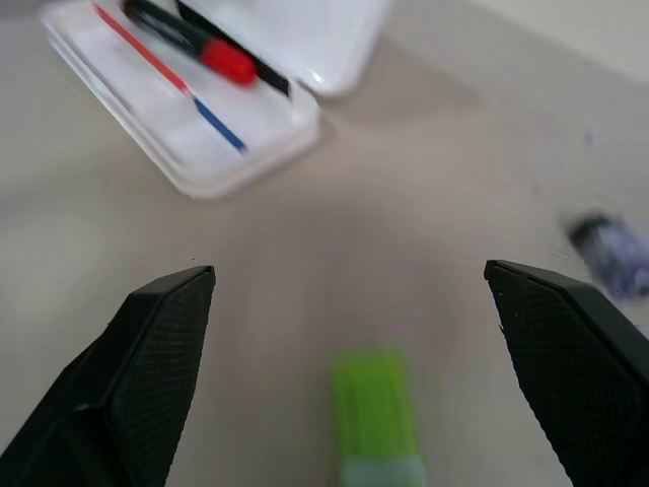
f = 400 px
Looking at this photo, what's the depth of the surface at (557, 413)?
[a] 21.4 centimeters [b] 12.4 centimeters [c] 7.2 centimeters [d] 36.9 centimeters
c
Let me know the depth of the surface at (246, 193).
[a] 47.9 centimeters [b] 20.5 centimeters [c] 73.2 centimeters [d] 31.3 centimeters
b
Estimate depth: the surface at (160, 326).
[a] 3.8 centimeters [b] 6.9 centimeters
b
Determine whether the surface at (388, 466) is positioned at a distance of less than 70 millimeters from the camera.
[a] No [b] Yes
a
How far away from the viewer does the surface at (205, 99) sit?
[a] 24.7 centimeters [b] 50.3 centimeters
a
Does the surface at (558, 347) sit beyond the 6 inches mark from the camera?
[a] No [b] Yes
a
